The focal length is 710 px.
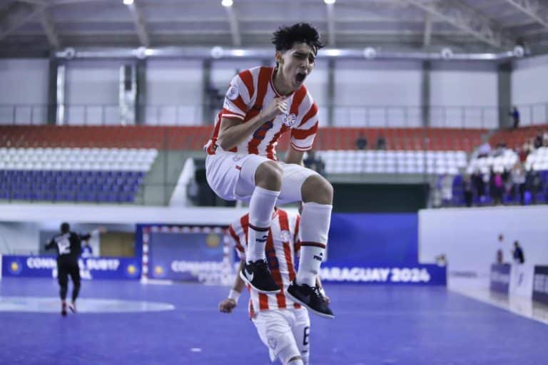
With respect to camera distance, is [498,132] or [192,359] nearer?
[192,359]

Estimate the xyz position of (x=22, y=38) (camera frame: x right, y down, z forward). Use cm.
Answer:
(-1290, -741, 3647)

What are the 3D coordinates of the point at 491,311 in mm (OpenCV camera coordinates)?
(4794, 2848, 15641)

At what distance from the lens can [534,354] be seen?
964cm

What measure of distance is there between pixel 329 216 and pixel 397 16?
30.7 m

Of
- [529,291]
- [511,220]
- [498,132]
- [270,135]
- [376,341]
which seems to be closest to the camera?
[270,135]

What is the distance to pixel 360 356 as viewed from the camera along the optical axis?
9328mm

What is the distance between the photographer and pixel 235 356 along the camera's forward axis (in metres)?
9.23

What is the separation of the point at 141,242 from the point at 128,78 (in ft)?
39.2

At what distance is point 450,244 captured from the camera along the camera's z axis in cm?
2619

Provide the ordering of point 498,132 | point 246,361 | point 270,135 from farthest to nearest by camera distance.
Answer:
point 498,132
point 246,361
point 270,135

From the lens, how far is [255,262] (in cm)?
462

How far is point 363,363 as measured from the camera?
882cm

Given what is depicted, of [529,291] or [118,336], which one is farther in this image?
[529,291]

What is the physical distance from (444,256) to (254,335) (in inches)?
600

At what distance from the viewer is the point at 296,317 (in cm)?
598

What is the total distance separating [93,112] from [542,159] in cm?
2167

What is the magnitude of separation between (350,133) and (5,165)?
1502 cm

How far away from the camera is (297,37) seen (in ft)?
14.5

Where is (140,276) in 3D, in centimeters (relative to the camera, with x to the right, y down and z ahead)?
(-490, 348, 2620)

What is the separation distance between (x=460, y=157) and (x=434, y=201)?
420 centimetres

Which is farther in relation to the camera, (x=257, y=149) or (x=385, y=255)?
(x=385, y=255)

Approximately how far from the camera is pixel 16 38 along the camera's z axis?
36469 millimetres
